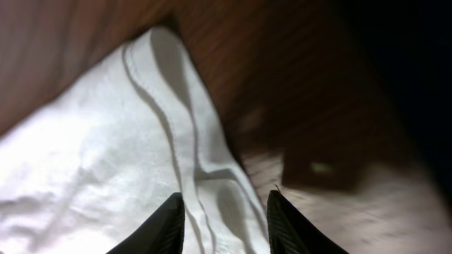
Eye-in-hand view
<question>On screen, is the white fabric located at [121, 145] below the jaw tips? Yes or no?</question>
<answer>No.</answer>
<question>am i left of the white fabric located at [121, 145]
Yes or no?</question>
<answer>No</answer>
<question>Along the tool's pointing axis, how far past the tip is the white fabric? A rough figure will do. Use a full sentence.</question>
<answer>The forward offset of the white fabric from the gripper's fingertips along the approach axis is 6 centimetres.</answer>
